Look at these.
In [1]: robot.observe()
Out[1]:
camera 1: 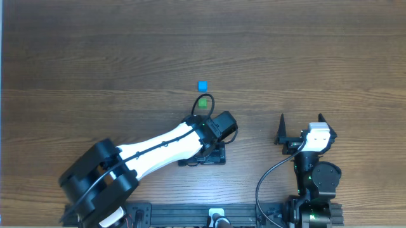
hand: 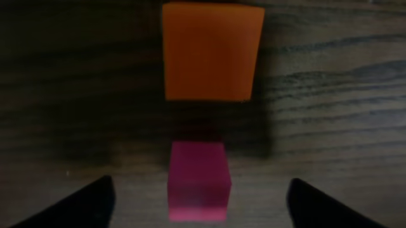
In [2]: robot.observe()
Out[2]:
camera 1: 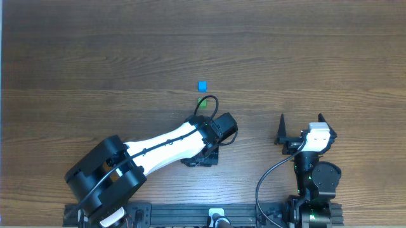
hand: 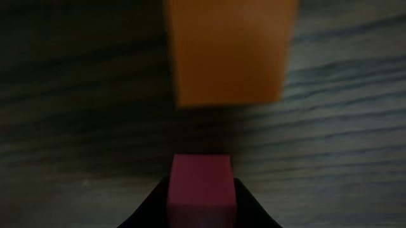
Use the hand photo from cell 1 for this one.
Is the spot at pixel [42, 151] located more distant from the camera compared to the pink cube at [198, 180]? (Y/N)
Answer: Y
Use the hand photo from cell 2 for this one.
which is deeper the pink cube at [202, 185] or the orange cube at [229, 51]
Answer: pink cube
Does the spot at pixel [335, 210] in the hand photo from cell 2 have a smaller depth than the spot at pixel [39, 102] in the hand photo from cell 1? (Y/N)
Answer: N
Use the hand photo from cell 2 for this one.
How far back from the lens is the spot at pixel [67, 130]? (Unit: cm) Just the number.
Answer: 9.0
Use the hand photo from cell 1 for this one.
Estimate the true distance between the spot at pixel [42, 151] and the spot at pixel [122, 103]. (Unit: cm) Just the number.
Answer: 5.2
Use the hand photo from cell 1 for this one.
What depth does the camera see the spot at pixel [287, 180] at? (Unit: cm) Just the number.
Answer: 11.8
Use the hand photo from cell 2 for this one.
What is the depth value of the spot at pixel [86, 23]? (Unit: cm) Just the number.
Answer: 6.7
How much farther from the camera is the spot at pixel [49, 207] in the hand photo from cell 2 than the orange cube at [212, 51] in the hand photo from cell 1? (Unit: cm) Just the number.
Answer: 6.1
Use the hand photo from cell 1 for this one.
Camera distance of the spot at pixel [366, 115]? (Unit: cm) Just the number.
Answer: 9.8
